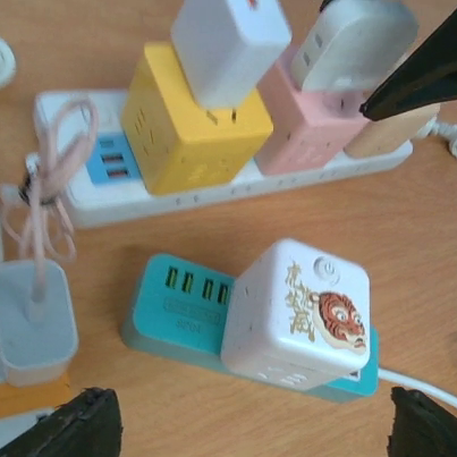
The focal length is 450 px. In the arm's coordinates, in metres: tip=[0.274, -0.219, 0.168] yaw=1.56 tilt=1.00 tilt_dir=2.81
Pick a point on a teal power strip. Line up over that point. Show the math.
Teal power strip: at (175, 322)
Where the gripper would land: (109, 452)
Error right in the picture ≈ 0.019 m
Error up in the picture ≈ 0.063 m
Picture right, in the arm's axes = (cos(yaw), sin(yaw)) = (cos(1.56), sin(1.56)) = (0.011, 1.000)
Picture up, in the arm's axes = (-sin(yaw), cos(yaw)) = (-1.000, 0.011)
Move = error right · picture right + error up · picture up = 0.019 · (0.011, 1.000) + 0.063 · (-1.000, 0.011) = (-0.063, 0.020) m
New position = tip + move = (0.274, -0.219) + (-0.063, 0.020) = (0.211, -0.199) m
Length of the move = √((-0.063)² + 0.020²) = 0.066 m
Lined up before the move (within 0.02 m)? 0.066 ≥ 0.02, so no
